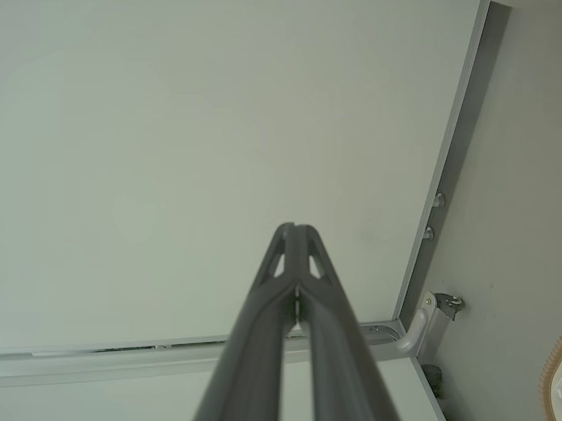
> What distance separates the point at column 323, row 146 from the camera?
66 cm
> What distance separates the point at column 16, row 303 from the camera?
75 cm
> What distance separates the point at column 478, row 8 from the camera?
55 cm
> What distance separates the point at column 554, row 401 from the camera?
36 cm
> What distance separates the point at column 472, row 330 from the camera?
71 cm
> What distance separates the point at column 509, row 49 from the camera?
58 cm
